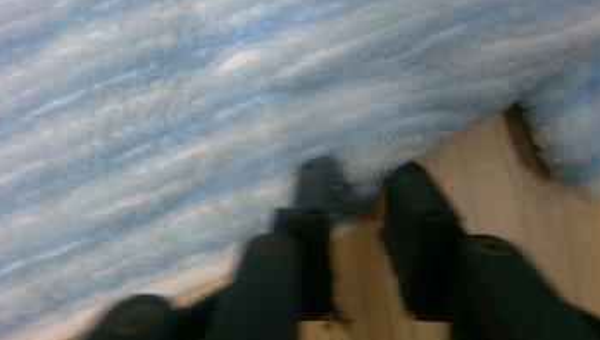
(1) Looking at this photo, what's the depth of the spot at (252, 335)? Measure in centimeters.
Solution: 5.3 centimeters, roughly.
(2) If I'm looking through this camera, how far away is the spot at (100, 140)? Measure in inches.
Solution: 4.0 inches.
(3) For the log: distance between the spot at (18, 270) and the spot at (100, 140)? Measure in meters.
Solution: Somewhere around 0.044 meters.
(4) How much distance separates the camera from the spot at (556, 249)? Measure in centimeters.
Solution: It's 11.5 centimeters away.
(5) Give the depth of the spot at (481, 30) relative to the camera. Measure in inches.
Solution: Roughly 3.4 inches from the viewpoint.
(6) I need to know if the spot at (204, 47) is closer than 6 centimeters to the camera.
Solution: No
